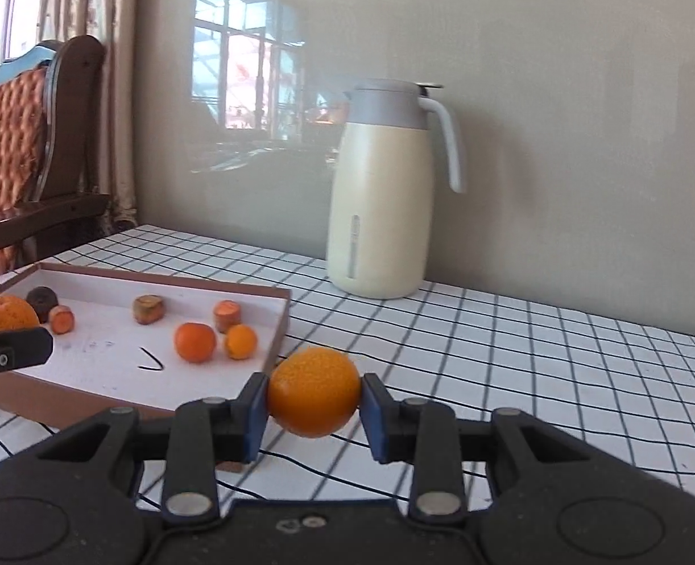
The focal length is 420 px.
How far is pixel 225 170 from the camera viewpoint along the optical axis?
0.725 metres

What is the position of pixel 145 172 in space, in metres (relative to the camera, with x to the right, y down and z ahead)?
(-0.418, -0.231, 0.794)

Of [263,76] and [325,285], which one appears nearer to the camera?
[325,285]

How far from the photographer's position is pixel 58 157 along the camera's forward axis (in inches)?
25.52

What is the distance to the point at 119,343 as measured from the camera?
375 mm

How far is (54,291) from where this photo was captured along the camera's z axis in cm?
43.7

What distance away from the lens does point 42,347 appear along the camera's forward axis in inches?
6.44

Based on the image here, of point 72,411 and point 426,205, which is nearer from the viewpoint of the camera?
point 72,411

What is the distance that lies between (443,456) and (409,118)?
0.462 meters

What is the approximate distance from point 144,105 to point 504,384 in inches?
32.09

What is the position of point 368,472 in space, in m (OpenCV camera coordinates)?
(0.016, 0.129, 0.268)

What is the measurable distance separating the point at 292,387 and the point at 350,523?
0.244 feet

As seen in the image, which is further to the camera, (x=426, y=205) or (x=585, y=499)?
(x=426, y=205)

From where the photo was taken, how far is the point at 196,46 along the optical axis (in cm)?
66.5

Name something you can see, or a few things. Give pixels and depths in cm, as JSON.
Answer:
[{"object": "speckled orange", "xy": [5, 315], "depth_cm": 15.5}, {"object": "cream jug", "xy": [383, 204], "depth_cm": 49.6}, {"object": "brown-rimmed tray", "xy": [281, 321], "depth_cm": 37.2}, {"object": "smooth orange", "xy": [313, 390], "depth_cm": 12.5}, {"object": "checked tablecloth", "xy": [553, 352], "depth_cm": 44.0}]

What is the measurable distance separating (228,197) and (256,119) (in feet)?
0.501

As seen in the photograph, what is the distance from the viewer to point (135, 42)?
0.704 meters

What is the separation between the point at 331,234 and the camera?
0.548 m
